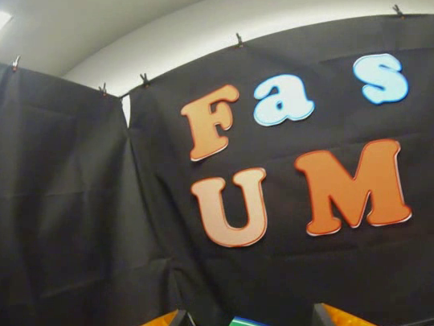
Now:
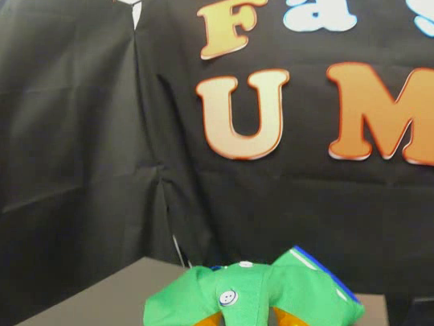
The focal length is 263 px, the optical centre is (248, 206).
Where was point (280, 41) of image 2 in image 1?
[254, 138]
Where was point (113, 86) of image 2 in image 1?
[119, 188]
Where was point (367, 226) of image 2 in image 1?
[352, 284]
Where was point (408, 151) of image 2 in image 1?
[372, 218]
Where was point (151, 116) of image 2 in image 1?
[155, 213]
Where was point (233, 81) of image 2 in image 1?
[221, 181]
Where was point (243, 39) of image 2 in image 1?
[223, 140]
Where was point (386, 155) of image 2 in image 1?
[354, 225]
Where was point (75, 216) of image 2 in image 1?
[103, 302]
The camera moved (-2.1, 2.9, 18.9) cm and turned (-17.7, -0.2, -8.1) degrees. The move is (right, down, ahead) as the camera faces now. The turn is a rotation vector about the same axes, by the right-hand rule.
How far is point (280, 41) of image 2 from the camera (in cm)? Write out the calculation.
In image 1: (254, 138)
Lens distortion: too large to triangulate
Depth by eye ≈ 72.1 cm
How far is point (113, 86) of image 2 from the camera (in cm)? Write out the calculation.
In image 1: (119, 188)
Lens distortion: too large to triangulate
Depth by eye ≈ 83.2 cm
